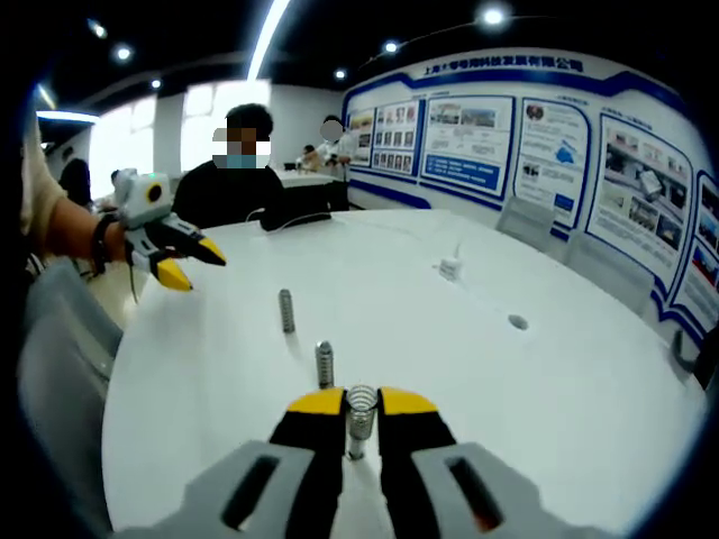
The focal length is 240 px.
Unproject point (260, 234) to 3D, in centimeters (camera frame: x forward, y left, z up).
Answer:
(58.7, 27.7, 11.8)

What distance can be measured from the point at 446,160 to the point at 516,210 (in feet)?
3.591

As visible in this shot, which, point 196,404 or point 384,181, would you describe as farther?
point 384,181

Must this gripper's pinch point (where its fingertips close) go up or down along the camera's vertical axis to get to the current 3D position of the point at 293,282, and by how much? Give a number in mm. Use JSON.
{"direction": "up", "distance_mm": 54}

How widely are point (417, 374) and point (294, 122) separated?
4.846 metres

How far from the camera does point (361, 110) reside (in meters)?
3.408

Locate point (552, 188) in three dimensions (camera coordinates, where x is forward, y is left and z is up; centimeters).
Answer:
(135.6, -153.9, 73.2)

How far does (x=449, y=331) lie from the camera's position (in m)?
0.304

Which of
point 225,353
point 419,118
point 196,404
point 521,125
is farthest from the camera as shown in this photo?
point 419,118

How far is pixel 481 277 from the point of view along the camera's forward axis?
18.14 inches

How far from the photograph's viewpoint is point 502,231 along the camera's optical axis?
1.657 meters

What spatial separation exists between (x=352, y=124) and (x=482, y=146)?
9.274ft

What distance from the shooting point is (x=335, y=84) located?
3582mm

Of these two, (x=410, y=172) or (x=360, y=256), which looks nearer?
(x=360, y=256)

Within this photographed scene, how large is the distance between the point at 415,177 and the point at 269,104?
3186 millimetres

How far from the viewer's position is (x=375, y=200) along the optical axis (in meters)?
3.643

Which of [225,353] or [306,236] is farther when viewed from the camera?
[306,236]

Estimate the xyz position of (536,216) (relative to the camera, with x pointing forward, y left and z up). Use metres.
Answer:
(1.406, -1.328, 0.473)

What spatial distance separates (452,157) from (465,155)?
18.8cm

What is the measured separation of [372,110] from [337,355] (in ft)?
13.240

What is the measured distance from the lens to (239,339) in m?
0.255

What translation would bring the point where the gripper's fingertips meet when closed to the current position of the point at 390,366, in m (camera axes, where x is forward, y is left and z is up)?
(0.120, -0.026, -0.036)

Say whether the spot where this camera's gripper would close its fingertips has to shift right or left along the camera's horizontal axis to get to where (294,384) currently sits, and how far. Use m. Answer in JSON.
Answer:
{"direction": "left", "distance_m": 0.072}

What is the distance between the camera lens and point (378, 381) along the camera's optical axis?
22.6 cm

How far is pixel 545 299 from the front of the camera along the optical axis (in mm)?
404

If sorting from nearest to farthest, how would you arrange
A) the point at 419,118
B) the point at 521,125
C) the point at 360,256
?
the point at 360,256 → the point at 521,125 → the point at 419,118

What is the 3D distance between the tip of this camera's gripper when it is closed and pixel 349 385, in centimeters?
10.7
